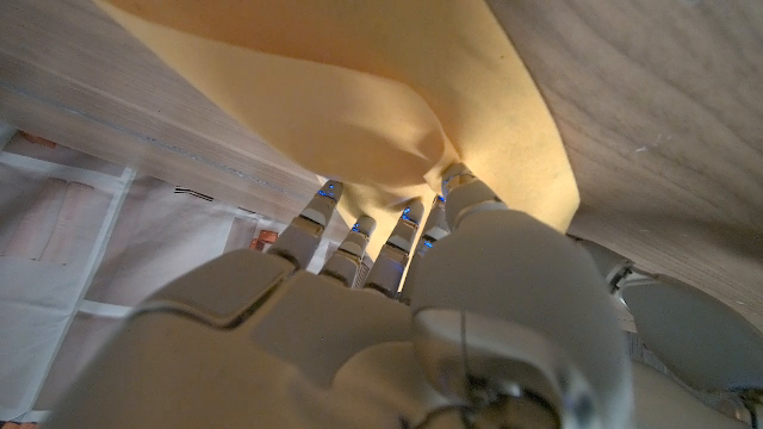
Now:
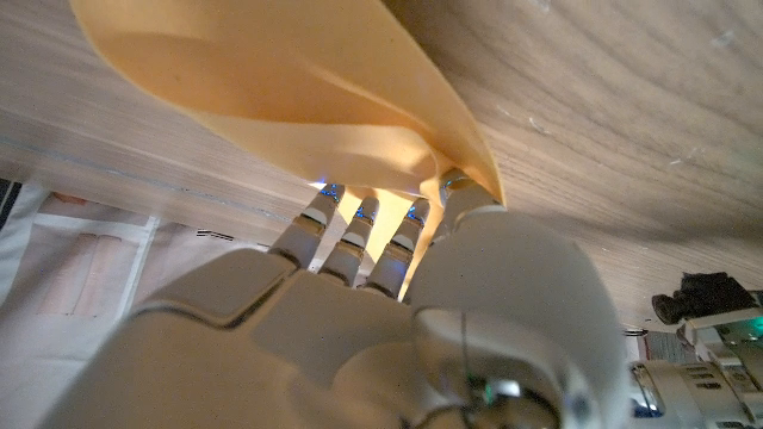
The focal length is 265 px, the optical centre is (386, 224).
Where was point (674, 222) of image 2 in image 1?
[639, 218]
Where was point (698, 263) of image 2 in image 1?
[662, 266]
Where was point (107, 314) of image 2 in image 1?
[78, 263]
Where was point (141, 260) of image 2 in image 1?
[115, 212]
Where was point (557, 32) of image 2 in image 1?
out of view
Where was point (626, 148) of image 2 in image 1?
[591, 128]
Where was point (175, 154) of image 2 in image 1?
[136, 95]
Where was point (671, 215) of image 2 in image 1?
[637, 210]
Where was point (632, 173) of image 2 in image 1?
[598, 158]
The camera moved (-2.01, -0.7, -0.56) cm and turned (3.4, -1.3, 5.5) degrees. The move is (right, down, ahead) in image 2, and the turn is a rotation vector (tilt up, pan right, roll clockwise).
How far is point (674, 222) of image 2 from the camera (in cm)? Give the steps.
In image 1: (639, 218)
Lens distortion: small
Without the rotation = (639, 218) rotated by (-3.4, 1.3, -5.5) degrees = (649, 209)
Disparity in x = 649 - 674 = -25 px
Pixels from centre = 649 - 386 = 263 px
Depth = (focal length * move right - pixels from centre * move ahead) / disparity = (265 * (-2.01) - 263 * (-0.56)) / (-25) = (-532.65 - (-147.28)) / (-25) = -385.37 / (-25) = 15.4 cm
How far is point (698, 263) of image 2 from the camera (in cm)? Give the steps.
In image 1: (662, 266)
Lens distortion: small
Without the rotation = (662, 266) rotated by (-3.4, 1.3, -5.5) degrees = (681, 256)
Disparity in x = 681 - 698 = -17 px
Pixels from centre = 681 - 386 = 295 px
Depth = (focal length * move right - pixels from centre * move ahead) / disparity = (265 * (-2.01) - 295 * (-0.56)) / (-17) = (-532.65 - (-165.2)) / (-17) = -367.45 / (-17) = 21.6 cm
